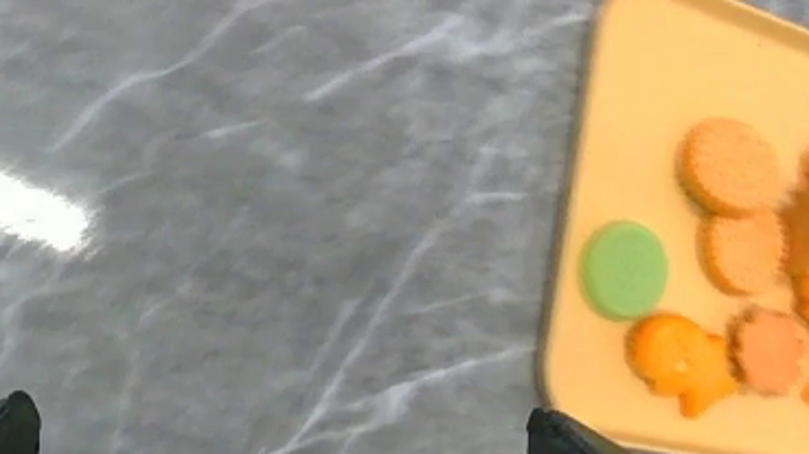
Scanning the photo from its right edge to its left, does the centre come after or before the orange cookie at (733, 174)?
After.

Where should a highlight box go to cover the orange cookie, left or right?
Right.

